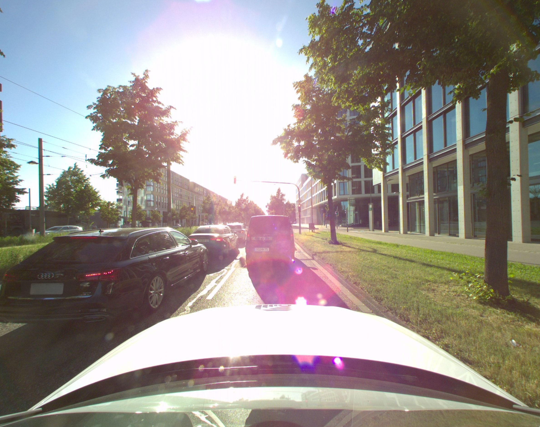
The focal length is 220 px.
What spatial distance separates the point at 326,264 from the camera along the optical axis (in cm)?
730

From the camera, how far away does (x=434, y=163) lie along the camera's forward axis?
20.8 m

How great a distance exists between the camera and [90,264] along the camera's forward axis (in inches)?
118

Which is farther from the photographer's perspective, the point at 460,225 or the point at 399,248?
the point at 460,225

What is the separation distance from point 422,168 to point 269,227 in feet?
75.2

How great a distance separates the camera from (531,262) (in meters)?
7.63

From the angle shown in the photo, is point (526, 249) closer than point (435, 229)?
Yes

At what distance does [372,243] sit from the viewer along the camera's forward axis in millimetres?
14124

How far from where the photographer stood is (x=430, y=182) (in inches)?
804

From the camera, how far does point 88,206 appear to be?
23673mm

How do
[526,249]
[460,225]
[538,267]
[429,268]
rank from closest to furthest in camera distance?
[429,268] < [538,267] < [526,249] < [460,225]

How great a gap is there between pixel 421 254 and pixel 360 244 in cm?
389

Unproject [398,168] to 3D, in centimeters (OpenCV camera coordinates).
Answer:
(1478, -505, 2548)

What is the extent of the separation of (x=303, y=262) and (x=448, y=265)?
14.7 feet

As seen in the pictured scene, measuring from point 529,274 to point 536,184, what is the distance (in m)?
13.4

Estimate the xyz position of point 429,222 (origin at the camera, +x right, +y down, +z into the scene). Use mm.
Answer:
(14750, 802, 20426)

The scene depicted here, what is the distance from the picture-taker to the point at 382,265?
6.82 metres

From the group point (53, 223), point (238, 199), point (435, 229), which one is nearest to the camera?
point (435, 229)

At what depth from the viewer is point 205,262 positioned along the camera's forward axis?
686cm

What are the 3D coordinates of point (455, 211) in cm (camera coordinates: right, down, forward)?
(1669, -13, 1988)

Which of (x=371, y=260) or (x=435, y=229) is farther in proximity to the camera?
(x=435, y=229)

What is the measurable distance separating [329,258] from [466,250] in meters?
8.25

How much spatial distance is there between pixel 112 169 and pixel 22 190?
78.6 feet
